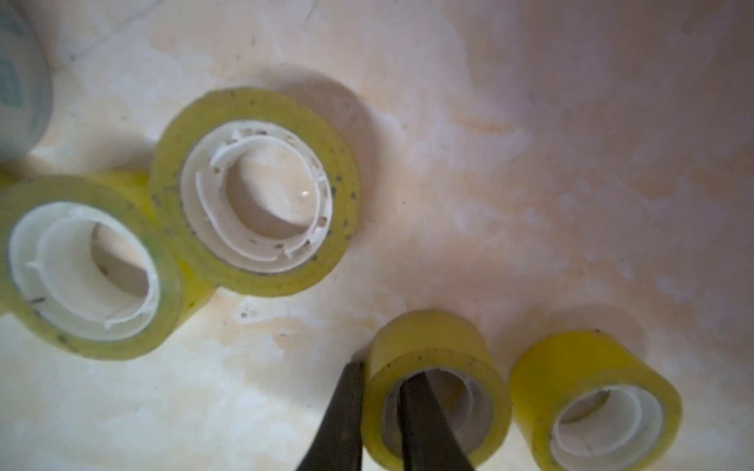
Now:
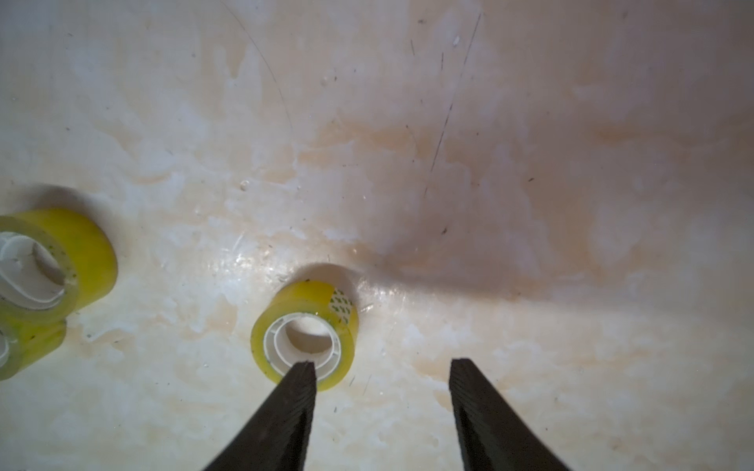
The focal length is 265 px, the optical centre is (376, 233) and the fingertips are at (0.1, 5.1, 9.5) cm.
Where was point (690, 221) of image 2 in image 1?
out of view
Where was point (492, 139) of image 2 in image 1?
out of view
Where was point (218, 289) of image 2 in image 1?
[477, 307]
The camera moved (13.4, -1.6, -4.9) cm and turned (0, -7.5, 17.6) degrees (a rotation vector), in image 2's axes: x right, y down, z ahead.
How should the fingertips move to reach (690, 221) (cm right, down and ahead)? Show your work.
In image 1: out of view, so can't triangulate
Estimated depth ≈ 12.6 cm
Right of the camera = (x - centre x) · depth / focal length = (690 - 376) · 12.6 / 265 = 14.9 cm
Down from the camera = (y - centre y) · depth / focal length = (221 - 233) · 12.6 / 265 = -0.6 cm
Offset = (right, down, depth) - fingertips = (14.9, -0.6, 12.6) - (0.1, 5.1, 9.5) = (14.8, -5.7, 3.1) cm
Would the fingertips close on that exact spot? no
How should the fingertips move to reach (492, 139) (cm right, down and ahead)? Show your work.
In image 1: out of view, so can't triangulate
Estimated depth ≈ 11.7 cm
Right of the camera ≈ 5.1 cm
Down from the camera ≈ -3.9 cm
Offset = (right, down, depth) - fingertips = (5.1, -3.9, 11.7) - (0.1, 5.1, 9.5) = (5.0, -9.0, 2.2) cm
Would the fingertips close on that exact spot? no
